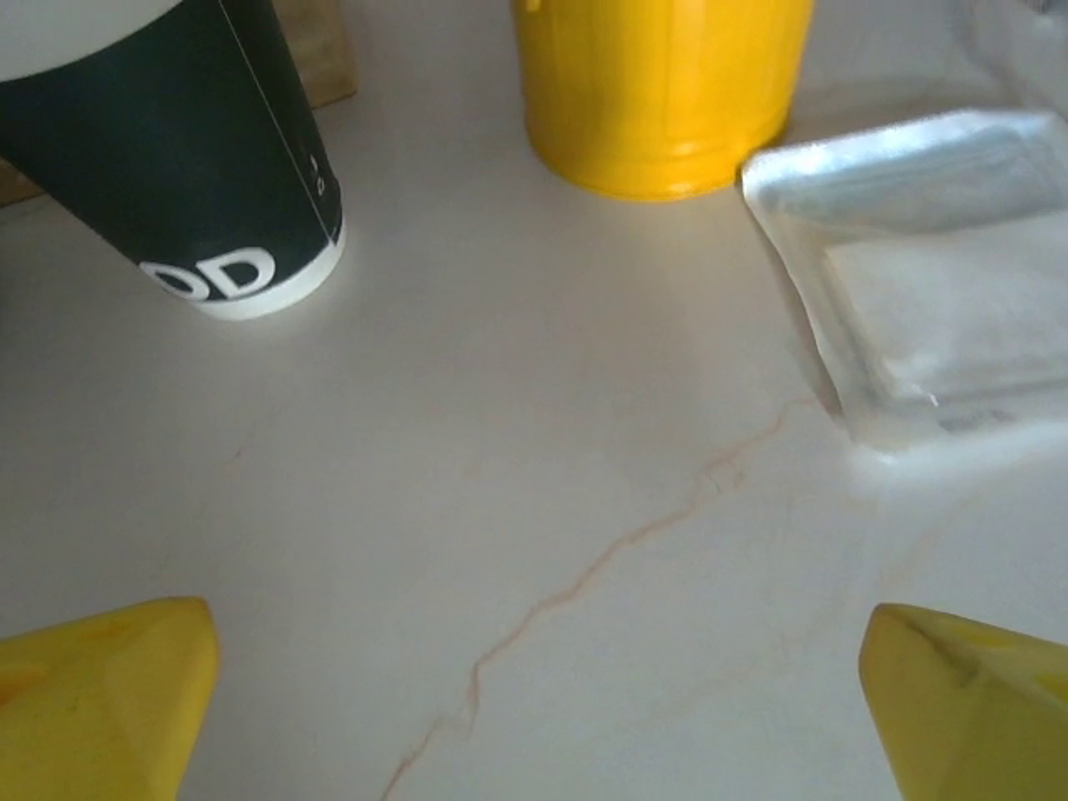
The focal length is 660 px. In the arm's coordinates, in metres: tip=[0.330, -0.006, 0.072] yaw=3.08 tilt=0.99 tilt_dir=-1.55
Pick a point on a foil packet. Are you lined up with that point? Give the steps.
Foil packet: pixel (935, 267)
Going straight down, the gripper lands at: (571, 685)
Gap right in the image: about 0.104 m
Gap up in the image: about 0.106 m
Image right, in the arm's axes = (cos(yaw), sin(yaw)) = (cos(3.08), sin(3.08)) = (-0.998, 0.062)
Image up, in the arm's axes = (-sin(yaw), cos(yaw)) = (-0.062, -0.998)
Move = gap right * image right + gap up * image up = 0.104 * (-0.998, 0.062) + 0.106 * (-0.062, -0.998) = (-0.110, -0.099) m
Goal = tip + move = (0.330, -0.006) + (-0.110, -0.099) = (0.220, -0.105) m
Distance to move = sqrt((-0.110)^2 + (-0.099)^2) = 0.148 m
Lined up (within 0.02 m)? 0.148 >= 0.02, so no
